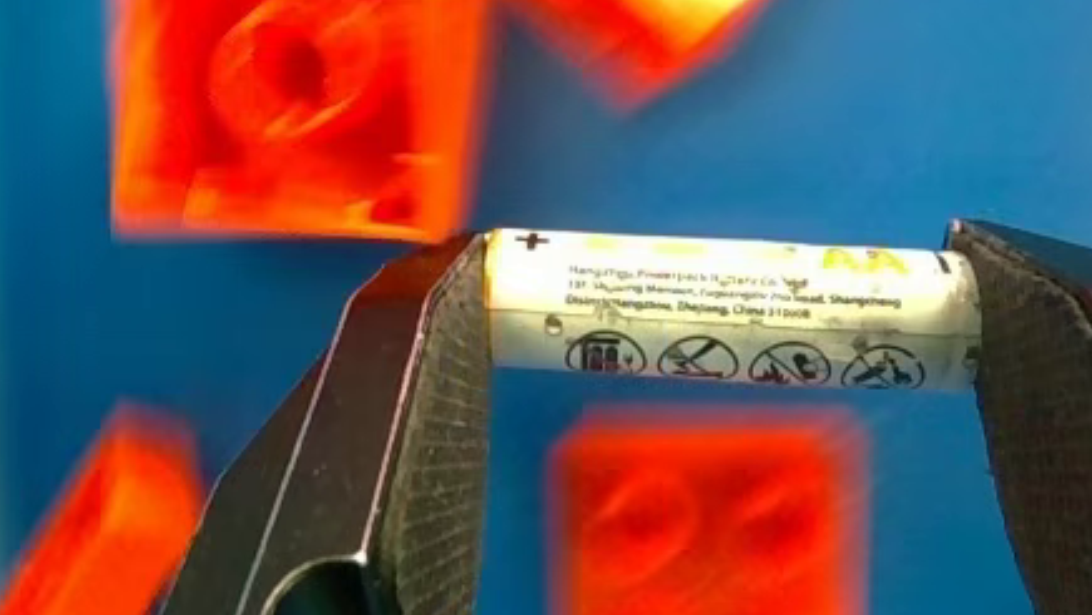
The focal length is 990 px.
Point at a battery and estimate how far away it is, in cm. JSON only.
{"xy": [779, 315], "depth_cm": 9.5}
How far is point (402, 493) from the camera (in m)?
0.066
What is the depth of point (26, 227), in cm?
11.8
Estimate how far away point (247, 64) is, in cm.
9.4
